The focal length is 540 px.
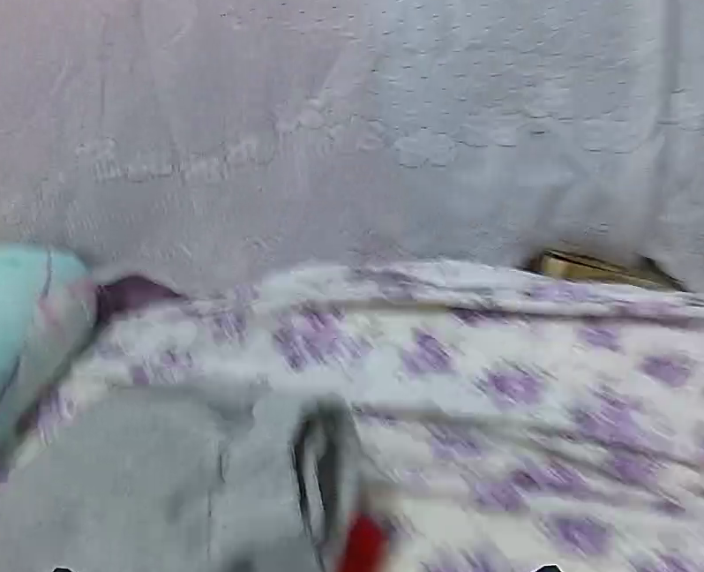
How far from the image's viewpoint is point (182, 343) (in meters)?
0.539

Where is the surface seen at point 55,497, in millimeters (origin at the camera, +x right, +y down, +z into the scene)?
(-178, 119, 271)

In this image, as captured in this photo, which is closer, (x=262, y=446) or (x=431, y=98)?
(x=262, y=446)

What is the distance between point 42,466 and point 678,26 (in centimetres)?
65.0

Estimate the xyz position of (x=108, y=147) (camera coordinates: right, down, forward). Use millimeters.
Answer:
(-253, -161, 532)

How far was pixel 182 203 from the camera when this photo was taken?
56.0cm

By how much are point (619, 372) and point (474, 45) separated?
0.313 meters

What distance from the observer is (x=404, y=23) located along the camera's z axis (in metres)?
0.454

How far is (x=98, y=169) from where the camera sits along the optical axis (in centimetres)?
54.2

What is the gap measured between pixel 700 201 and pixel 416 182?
0.291 m

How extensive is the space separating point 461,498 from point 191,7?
1.668 ft

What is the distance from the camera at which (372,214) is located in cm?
52.2

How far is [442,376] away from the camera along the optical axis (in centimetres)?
45.1

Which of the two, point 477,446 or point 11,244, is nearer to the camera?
point 477,446

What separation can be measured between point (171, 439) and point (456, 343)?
0.871 ft

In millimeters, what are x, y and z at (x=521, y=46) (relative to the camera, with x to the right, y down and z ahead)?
(151, -221, 439)

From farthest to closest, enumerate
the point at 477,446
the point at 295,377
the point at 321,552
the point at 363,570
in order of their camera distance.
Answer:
1. the point at 295,377
2. the point at 477,446
3. the point at 363,570
4. the point at 321,552

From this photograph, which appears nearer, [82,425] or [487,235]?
[82,425]

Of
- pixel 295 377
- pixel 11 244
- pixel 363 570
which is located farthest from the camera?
pixel 11 244

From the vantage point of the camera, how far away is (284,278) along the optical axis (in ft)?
1.795

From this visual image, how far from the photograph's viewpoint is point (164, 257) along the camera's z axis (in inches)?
23.36

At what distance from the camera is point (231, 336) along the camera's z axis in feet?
1.742

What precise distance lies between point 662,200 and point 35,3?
66.5 cm
